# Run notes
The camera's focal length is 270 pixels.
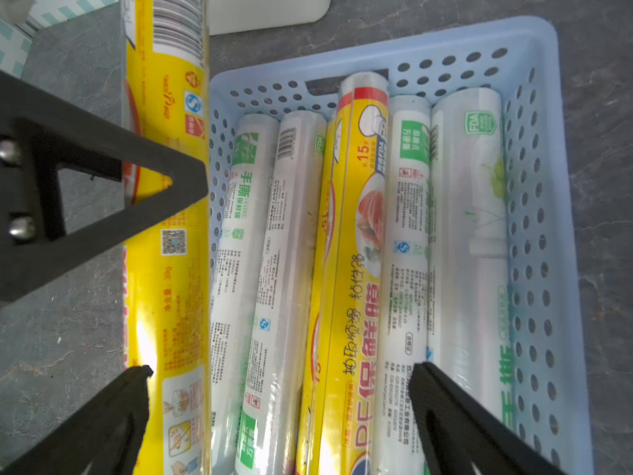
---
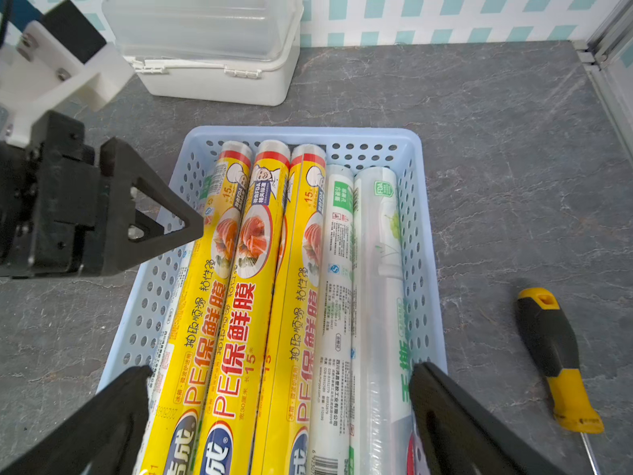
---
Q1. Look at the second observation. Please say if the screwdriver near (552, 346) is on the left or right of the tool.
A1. right

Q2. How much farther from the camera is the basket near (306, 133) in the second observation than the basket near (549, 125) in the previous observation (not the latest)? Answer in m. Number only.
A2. 0.143

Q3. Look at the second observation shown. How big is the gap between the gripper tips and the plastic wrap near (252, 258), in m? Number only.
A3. 0.150

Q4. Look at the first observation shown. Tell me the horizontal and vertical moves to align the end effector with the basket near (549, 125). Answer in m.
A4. 0.157 right / 0.071 up

